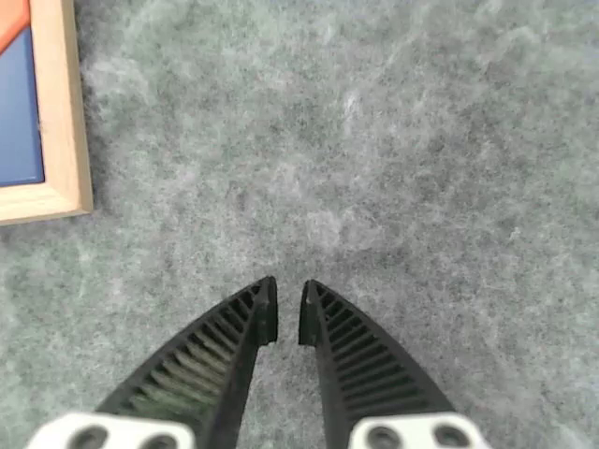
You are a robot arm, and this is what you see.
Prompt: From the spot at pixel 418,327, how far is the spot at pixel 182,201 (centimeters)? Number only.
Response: 8.8

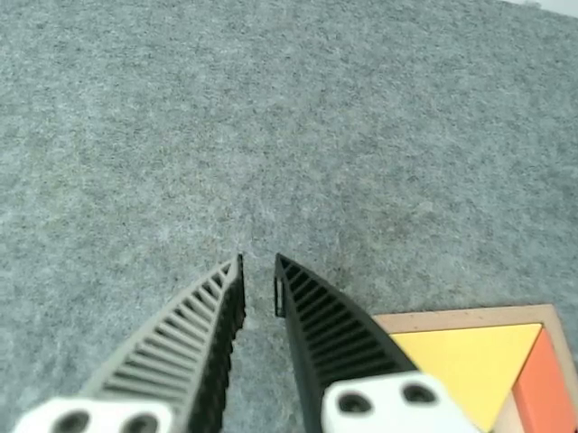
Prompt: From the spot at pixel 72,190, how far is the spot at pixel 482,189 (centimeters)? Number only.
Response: 24.6

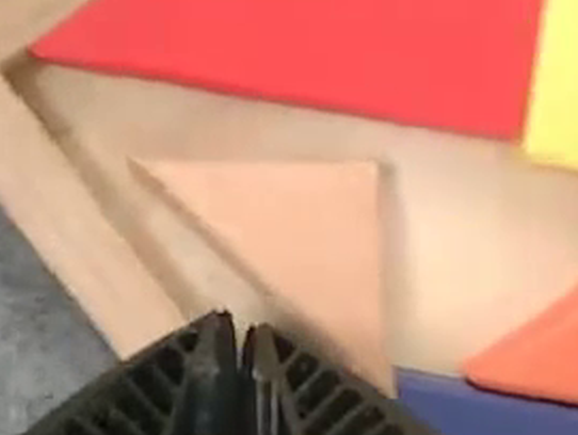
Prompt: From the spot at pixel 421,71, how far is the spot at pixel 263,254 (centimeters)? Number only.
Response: 3.4

